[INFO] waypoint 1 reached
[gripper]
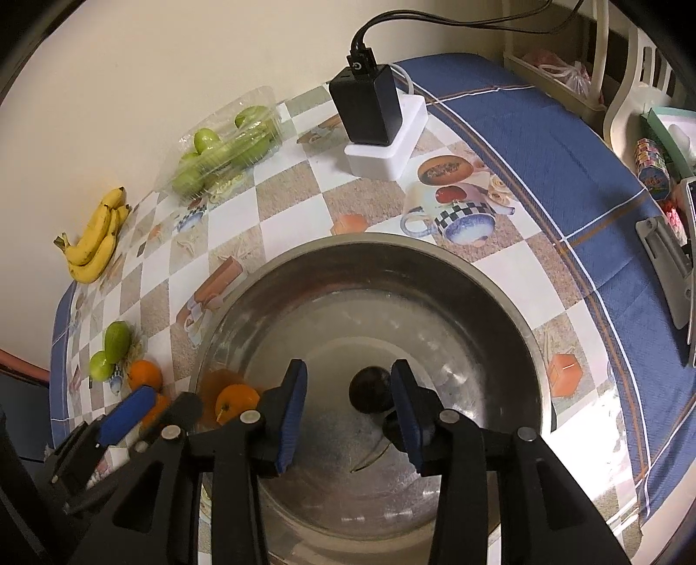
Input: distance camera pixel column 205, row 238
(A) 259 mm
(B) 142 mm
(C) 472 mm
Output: (A) 259 mm
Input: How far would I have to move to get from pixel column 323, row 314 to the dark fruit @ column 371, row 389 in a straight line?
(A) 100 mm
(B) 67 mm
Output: (B) 67 mm
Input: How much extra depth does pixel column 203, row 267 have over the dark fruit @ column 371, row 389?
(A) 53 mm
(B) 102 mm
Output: (B) 102 mm
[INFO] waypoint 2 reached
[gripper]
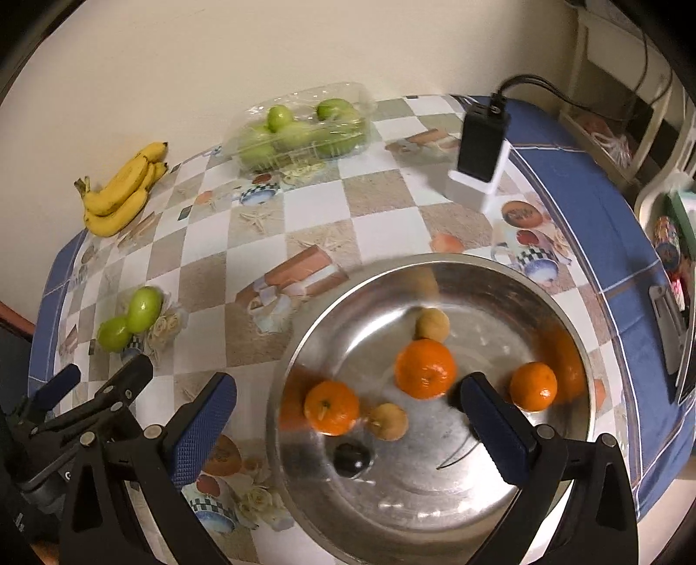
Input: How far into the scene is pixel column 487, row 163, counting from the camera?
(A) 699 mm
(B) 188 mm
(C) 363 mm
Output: (B) 188 mm
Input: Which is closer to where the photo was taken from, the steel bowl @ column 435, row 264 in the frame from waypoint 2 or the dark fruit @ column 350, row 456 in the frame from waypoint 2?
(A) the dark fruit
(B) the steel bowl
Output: (A) the dark fruit
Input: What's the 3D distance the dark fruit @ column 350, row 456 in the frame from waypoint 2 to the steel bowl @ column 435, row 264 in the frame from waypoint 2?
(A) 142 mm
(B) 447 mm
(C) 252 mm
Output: (A) 142 mm
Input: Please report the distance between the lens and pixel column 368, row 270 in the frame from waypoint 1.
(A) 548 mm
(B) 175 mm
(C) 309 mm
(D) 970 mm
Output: (B) 175 mm
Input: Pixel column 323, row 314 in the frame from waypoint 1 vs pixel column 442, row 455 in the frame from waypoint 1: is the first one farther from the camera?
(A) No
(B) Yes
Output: (B) Yes
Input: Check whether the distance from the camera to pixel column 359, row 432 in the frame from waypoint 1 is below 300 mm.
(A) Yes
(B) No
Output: (A) Yes
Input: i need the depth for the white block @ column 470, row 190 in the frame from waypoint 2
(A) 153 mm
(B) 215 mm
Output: (B) 215 mm
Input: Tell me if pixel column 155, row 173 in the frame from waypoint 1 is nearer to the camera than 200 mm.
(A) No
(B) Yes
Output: (A) No
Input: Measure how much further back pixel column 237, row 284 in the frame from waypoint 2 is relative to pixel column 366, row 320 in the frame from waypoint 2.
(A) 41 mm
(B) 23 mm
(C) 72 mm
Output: (A) 41 mm
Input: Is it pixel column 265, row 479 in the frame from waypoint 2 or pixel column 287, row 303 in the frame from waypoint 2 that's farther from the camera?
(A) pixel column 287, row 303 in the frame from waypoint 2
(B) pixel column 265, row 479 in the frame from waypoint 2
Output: (A) pixel column 287, row 303 in the frame from waypoint 2
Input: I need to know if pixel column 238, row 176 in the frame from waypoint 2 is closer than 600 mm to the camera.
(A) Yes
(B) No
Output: (A) Yes
